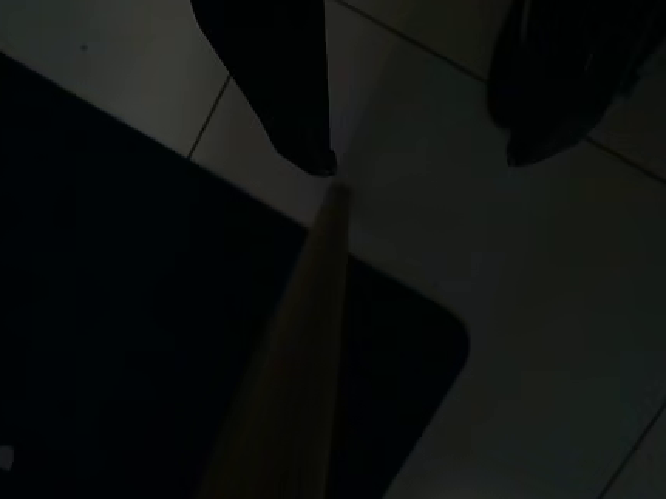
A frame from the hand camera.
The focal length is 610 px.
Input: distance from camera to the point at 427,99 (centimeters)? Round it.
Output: 65
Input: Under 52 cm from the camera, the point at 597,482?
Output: No.
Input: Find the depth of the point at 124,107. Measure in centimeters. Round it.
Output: 73
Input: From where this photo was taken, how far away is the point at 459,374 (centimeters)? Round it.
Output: 69
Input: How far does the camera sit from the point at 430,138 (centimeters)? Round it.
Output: 66
